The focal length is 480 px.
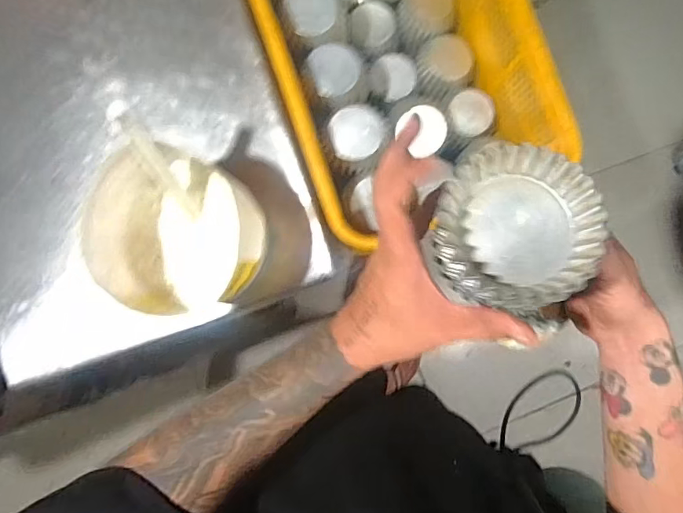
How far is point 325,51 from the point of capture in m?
0.67

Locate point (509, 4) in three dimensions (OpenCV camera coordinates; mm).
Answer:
(243, -362, 636)

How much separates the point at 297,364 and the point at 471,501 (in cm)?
16.0

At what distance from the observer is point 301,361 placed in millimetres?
360

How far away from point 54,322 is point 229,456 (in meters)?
0.77

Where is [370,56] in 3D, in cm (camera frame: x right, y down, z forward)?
(5.5, -34.9, 80.4)

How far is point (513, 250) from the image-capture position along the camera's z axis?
309mm

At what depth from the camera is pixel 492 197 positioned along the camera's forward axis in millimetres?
315

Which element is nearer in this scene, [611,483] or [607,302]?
[607,302]

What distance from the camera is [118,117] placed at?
44.5cm

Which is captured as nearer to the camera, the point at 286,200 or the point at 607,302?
the point at 607,302

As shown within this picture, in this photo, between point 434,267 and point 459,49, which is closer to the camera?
point 434,267

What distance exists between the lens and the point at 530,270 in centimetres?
30.7

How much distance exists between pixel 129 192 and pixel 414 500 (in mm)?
439

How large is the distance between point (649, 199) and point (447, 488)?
1404mm

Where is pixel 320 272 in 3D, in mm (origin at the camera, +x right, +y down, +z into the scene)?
(-22, 19, 632)

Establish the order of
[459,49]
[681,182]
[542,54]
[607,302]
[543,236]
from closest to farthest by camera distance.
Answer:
[543,236], [607,302], [542,54], [459,49], [681,182]

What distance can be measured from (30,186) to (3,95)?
12.5cm

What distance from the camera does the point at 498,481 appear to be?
0.38 m

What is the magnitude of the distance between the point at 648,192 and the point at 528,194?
137.7 cm

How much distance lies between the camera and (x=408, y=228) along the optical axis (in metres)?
0.31

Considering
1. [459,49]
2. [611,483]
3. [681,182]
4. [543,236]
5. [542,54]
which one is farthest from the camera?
[681,182]

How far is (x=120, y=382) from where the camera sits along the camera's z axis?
1011 mm
